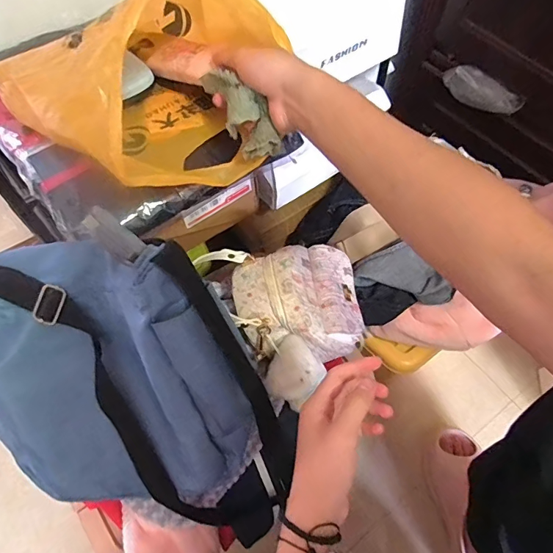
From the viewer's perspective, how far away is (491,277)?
28.4cm

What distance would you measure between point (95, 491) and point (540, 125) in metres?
1.013

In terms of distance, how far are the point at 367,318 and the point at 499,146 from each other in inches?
23.84

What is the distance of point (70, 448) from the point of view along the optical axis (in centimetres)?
44.3

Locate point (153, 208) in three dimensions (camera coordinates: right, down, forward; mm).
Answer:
(-133, -72, 455)

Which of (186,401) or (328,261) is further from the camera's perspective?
(328,261)

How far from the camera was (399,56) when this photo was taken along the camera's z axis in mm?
1025

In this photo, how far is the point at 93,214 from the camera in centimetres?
33.5

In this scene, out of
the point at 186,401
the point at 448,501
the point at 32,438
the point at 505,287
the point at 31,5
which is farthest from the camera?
the point at 448,501

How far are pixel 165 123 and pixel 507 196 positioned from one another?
14.05 inches

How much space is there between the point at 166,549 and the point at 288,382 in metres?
0.241

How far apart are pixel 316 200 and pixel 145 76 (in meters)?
0.340

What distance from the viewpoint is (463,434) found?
0.826 m

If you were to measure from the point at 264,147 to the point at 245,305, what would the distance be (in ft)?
0.633

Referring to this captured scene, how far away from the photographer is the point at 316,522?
0.999 feet

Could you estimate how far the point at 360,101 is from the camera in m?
0.340

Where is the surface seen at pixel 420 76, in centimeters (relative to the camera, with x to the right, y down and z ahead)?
(34.9, -48.3, 102.6)

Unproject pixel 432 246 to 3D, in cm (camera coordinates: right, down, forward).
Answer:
(11.7, -2.2, 31.3)

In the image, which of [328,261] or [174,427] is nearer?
[174,427]

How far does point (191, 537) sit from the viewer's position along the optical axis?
0.484m

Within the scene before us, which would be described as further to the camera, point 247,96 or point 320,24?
point 320,24

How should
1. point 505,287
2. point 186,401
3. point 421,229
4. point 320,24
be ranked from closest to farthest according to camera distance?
point 505,287 → point 421,229 → point 186,401 → point 320,24

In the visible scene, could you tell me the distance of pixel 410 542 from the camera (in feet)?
2.552
